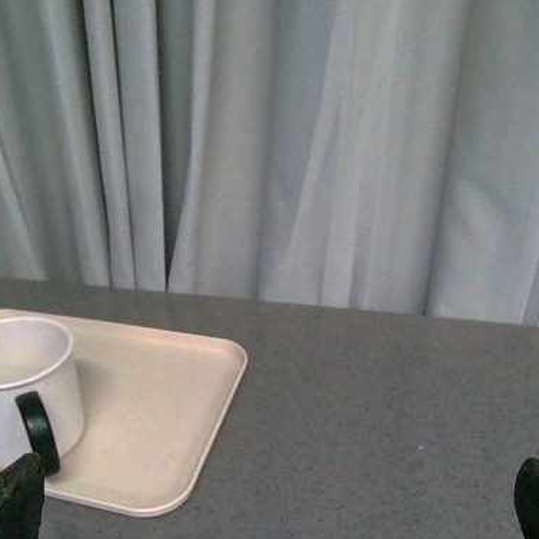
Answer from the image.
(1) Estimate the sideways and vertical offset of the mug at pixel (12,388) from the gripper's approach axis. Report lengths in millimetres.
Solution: It's 159 mm to the left and 149 mm down.
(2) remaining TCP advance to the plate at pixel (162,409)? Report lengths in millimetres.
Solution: About 327 mm along the axis.
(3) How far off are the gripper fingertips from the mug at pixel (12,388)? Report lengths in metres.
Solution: Distance is 0.326 m.
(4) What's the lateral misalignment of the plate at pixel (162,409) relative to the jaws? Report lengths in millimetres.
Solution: Just about 71 mm to the left.
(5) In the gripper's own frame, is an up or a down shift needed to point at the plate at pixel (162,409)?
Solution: The gripper should go down.
